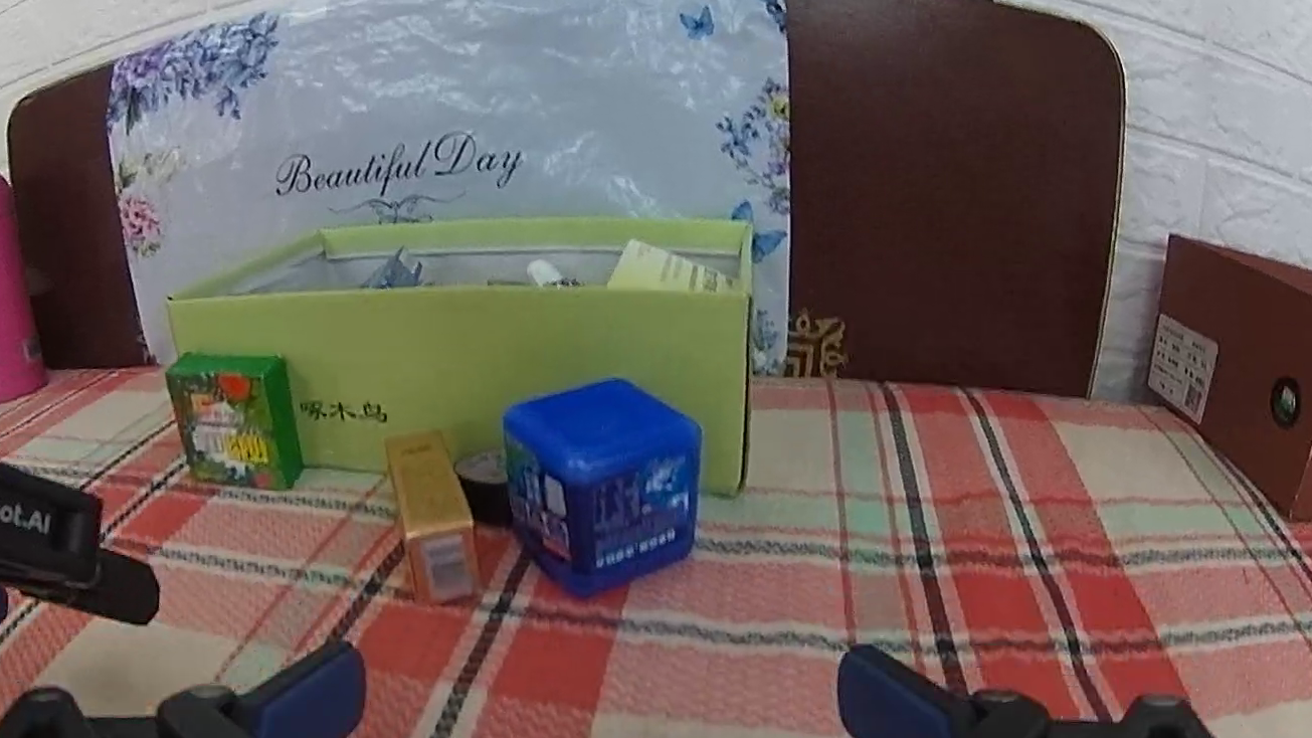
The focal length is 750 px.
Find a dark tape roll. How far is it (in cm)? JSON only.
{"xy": [487, 484], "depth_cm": 29.5}
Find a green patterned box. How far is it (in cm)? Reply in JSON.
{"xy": [235, 411], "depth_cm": 31.4}
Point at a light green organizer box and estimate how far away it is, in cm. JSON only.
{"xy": [392, 361], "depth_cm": 31.0}
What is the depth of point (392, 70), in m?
0.401
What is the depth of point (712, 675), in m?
0.225
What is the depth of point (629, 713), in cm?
21.2
